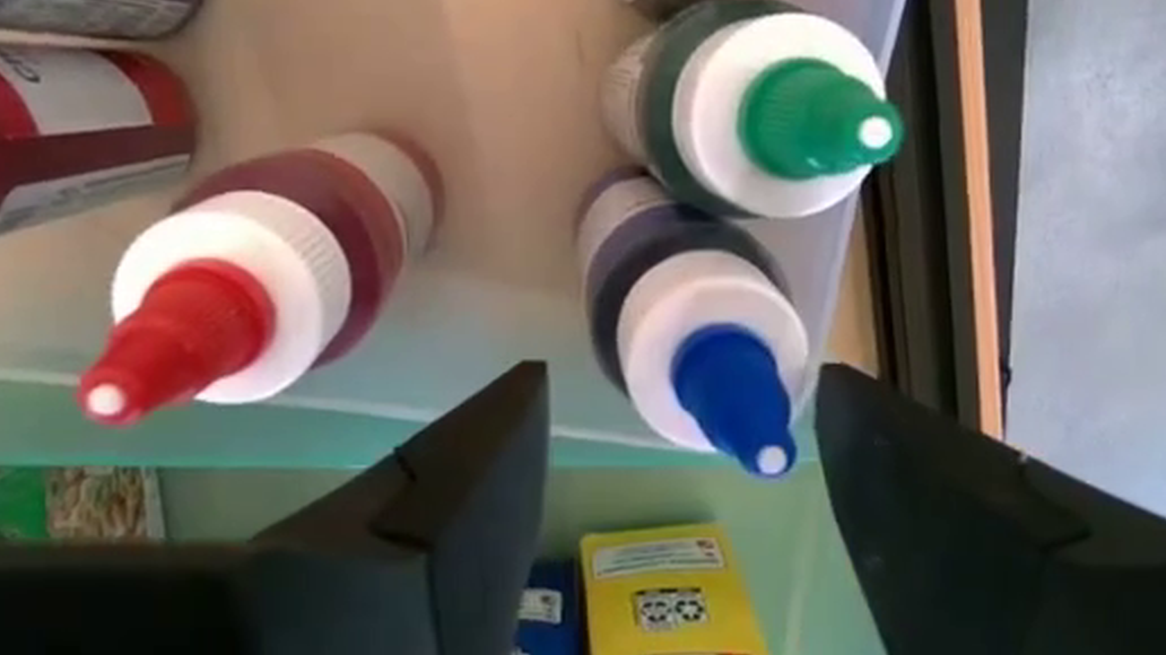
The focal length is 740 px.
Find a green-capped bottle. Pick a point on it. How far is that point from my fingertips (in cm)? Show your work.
Where the fingertips would meet: at (691, 395), depth ≈ 10.9 cm
Green-capped bottle: at (771, 107), depth ≈ 9.0 cm
Ahead = object depth − fingertip depth = 9.0 − 10.9 = -1.9 cm
Right of the fingertips ≈ 0.8 cm
Down from the fingertips ≈ -3.8 cm
Distance = √(ahead² + right² + down²) = √((-1.9)² + 0.8² + (-3.8)²) = 4.3 cm
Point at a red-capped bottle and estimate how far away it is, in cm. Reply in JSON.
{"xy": [240, 310], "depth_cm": 9.0}
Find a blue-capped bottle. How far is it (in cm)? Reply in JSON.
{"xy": [690, 330], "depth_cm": 10.2}
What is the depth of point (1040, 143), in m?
1.073
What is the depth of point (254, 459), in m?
0.203
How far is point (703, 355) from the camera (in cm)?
9.7
